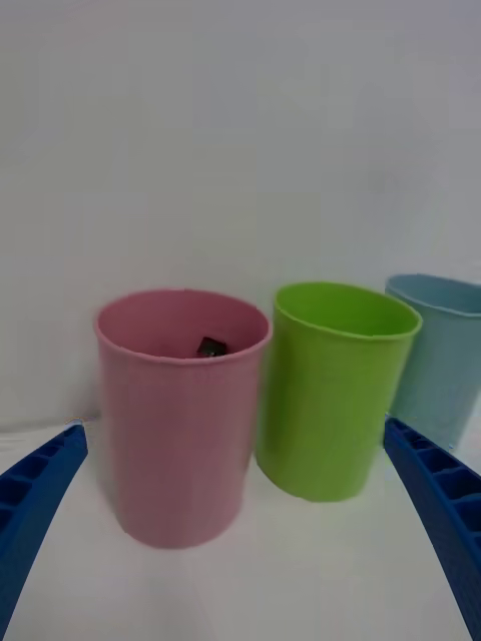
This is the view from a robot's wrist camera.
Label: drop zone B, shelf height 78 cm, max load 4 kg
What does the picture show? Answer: Three open bins in pink, green and light blue stand in a row on a white surface, with blue gripper fingers at the edges.
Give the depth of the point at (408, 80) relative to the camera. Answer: approximately 0.501 m
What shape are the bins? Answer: Round, tapered cylinders
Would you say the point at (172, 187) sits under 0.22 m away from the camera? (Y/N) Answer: N
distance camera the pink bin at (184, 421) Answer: approximately 0.323 m
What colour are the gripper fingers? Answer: Dark blue
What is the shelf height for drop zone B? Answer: 78 cm
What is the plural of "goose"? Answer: Geese
